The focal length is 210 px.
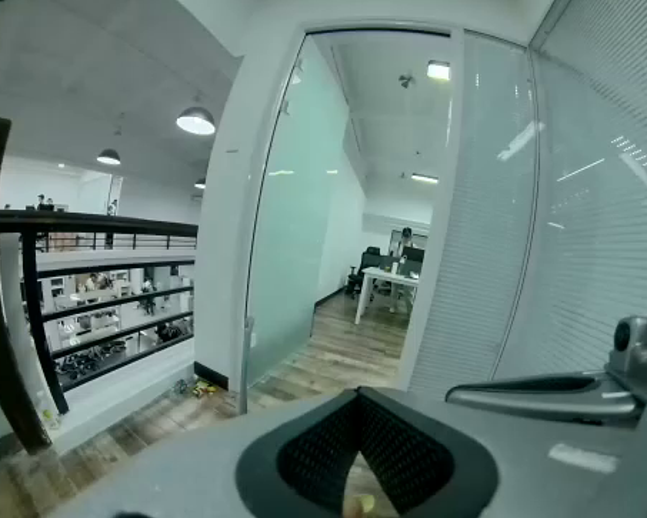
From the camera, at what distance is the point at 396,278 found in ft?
8.99

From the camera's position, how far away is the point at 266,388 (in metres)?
1.28

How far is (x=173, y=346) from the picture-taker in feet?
4.16

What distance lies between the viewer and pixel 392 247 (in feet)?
17.64

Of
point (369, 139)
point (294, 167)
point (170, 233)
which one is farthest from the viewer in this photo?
point (369, 139)

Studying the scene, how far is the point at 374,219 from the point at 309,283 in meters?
4.17

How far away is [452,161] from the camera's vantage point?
2.706ft

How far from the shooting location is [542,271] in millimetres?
624

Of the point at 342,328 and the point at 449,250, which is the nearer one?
the point at 449,250

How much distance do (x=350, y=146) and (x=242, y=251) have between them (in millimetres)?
3574

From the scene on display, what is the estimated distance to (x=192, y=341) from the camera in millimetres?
1431

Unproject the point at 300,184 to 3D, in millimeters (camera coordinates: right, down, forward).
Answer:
(-164, -521, 1497)

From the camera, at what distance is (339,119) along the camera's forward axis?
1.82 m

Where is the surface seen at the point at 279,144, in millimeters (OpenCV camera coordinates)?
(-266, -668, 1208)

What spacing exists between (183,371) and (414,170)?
18.816ft

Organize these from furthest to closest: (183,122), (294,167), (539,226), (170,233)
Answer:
(183,122) > (294,167) > (170,233) > (539,226)

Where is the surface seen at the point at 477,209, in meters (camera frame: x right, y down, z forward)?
(0.666, -0.238, 0.801)

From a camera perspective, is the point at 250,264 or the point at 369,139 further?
the point at 369,139

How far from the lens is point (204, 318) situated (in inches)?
48.73

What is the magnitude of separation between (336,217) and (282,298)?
252.0cm

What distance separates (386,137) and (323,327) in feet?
12.84

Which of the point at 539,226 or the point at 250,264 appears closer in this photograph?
the point at 539,226

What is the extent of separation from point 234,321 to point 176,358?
582 millimetres
